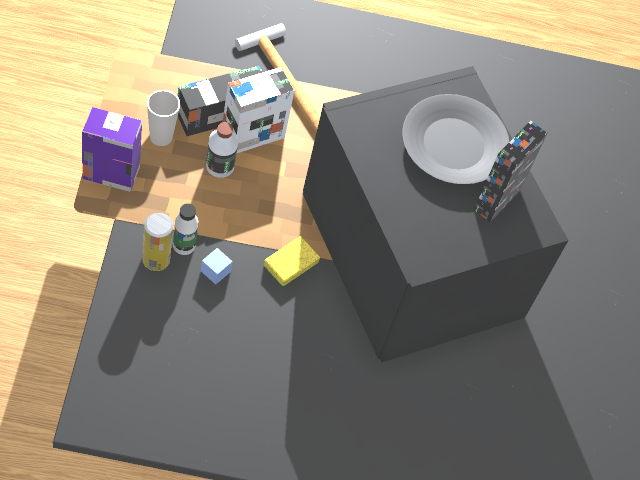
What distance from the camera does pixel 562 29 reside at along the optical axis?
4.116 m

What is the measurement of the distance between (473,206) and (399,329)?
0.260 meters

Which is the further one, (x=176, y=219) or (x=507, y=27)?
(x=507, y=27)

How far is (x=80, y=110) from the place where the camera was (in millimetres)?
3736

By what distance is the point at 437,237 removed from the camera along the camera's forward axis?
2469 millimetres

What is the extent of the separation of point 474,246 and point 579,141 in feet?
2.091

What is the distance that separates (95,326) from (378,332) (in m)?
0.526

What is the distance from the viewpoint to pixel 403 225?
97.32 inches

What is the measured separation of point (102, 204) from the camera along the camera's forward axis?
9.036 feet

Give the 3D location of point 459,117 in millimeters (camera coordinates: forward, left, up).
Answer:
(2604, -258, 226)

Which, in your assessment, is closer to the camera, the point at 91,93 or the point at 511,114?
the point at 511,114

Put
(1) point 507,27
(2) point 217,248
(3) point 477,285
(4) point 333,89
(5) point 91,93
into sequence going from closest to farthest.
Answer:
(3) point 477,285, (2) point 217,248, (4) point 333,89, (5) point 91,93, (1) point 507,27

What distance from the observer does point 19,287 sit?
3444mm

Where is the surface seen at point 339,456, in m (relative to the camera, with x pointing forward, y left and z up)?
(2.553, -0.035, -0.392)

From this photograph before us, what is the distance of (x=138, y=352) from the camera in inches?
102.49

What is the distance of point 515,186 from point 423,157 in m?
0.178

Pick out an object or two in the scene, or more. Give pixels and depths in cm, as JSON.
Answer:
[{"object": "box", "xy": [259, 108], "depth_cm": 275.3}, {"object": "plate", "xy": [454, 138], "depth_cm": 258.0}]

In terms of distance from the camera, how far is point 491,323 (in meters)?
2.710
